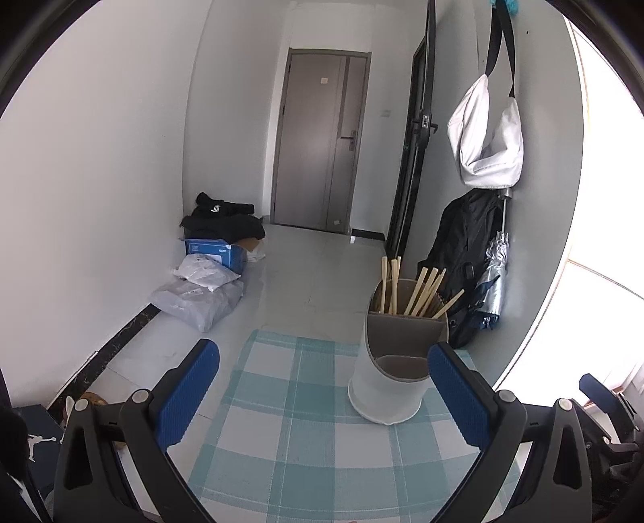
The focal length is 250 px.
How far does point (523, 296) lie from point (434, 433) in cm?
33.9

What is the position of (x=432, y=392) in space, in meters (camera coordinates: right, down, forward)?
(0.185, 0.193, 0.350)

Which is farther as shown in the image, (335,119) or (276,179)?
(276,179)

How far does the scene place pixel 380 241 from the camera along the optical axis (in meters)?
2.46

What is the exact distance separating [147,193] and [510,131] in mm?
1268

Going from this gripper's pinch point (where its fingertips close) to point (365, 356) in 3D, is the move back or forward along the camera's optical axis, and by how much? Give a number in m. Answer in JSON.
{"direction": "forward", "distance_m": 0.145}

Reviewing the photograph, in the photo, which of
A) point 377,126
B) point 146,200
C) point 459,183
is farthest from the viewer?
point 377,126

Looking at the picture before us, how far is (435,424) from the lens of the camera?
0.29 meters

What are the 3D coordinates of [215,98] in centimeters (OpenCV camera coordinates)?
(-64.6, -108.4, 113.4)

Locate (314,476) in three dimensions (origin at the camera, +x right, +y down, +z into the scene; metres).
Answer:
(-0.007, 0.231, 0.217)

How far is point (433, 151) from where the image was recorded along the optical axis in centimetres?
97.5

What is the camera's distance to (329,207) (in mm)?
2467

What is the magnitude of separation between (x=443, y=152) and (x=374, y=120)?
146.7 cm

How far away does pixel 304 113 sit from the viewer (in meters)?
2.07

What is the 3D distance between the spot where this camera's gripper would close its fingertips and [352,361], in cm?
30.7

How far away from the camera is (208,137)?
48.11 inches

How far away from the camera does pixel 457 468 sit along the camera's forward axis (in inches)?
8.55

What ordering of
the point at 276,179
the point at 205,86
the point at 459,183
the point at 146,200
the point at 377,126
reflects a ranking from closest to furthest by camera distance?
the point at 459,183 → the point at 146,200 → the point at 205,86 → the point at 377,126 → the point at 276,179

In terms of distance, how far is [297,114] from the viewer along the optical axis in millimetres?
2082

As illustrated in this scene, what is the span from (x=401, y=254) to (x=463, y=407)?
1.05 metres

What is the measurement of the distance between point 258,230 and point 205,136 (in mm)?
696

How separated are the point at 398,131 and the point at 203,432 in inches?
101.41

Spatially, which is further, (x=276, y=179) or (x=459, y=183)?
(x=276, y=179)

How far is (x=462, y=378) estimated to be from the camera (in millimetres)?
74

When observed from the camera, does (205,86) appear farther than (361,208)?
No

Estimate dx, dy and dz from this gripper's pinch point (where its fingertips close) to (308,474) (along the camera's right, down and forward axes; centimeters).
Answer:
(-1.4, 19.5, 8.8)

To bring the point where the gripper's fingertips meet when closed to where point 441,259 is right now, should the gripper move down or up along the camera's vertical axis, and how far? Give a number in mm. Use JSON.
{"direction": "up", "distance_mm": 72}
